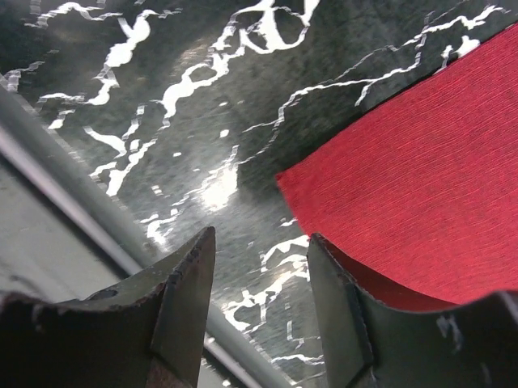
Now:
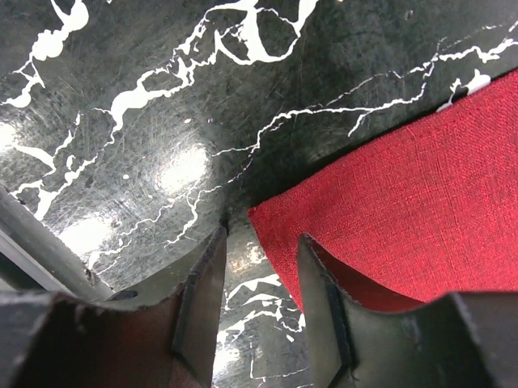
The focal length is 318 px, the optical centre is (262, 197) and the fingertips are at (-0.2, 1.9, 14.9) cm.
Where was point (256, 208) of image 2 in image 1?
[282, 174]
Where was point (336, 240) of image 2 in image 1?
[355, 200]
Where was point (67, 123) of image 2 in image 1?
[133, 113]
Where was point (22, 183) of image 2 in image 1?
[99, 165]
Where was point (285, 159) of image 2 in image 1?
[304, 129]
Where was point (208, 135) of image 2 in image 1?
[240, 114]
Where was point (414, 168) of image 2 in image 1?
[418, 128]
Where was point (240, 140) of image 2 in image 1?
[266, 116]
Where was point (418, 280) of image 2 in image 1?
[437, 237]
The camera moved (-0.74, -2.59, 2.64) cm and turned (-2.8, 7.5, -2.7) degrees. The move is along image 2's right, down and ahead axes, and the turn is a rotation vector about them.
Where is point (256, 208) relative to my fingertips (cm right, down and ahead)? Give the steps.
Same point in image 1: (282, 174)
Lens distortion: small
With the camera's turn undone = (282, 174) rotated by (2.8, -7.5, 2.7) degrees = (242, 158)
Disparity in y = 158 - 208 = -50 px
Pixels from centre = 158 - 197 = -39 px
Depth = (focal length * move down - pixels from centre * move ahead) / disparity = (318 * (-2.59) - (-39) * 2.64) / (-50) = (-823.62 - (-102.96)) / (-50) = -720.66 / (-50) = 14.4 cm
Right of the camera = (x - centre x) * depth / focal length = (256 - 262) * 14.4 / 318 = -0.3 cm
Down from the camera = (y - centre y) * depth / focal length = (208 - 197) * 14.4 / 318 = 0.5 cm
Offset = (right, down, depth) - fingertips = (-0.3, 0.5, 14.4) - (-0.2, 1.9, 14.9) = (-0.1, -1.4, -0.5) cm
Between the fingers? maybe
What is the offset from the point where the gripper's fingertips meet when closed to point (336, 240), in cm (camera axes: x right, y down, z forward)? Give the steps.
Same point in image 1: (355, 200)
Lens distortion: small
With the camera's turn undone = (355, 200) rotated by (2.8, -7.5, 2.7) degrees = (311, 188)
Disparity in y = 188 - 240 = -52 px
Pixels from centre = 188 - 197 = -9 px
Depth = (focal length * move down - pixels from centre * move ahead) / disparity = (318 * (-2.59) - (-9) * 2.64) / (-52) = (-823.62 - (-23.76)) / (-52) = -799.86 / (-52) = 15.4 cm
Right of the camera = (x - centre x) * depth / focal length = (336 - 262) * 15.4 / 318 = 3.6 cm
Down from the camera = (y - centre y) * depth / focal length = (240 - 197) * 15.4 / 318 = 2.1 cm
Offset = (right, down, depth) - fingertips = (3.6, 2.1, 15.4) - (-0.2, 1.9, 14.9) = (3.8, 0.2, 0.5) cm
Between the fingers? maybe
